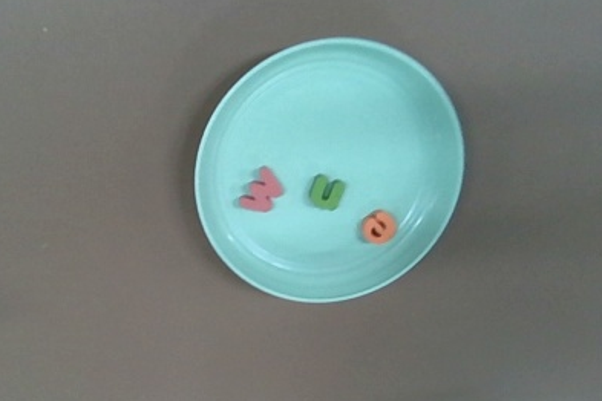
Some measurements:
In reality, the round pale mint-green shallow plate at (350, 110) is 19.6 cm wide.
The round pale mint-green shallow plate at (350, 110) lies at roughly 43.6 cm from the camera.
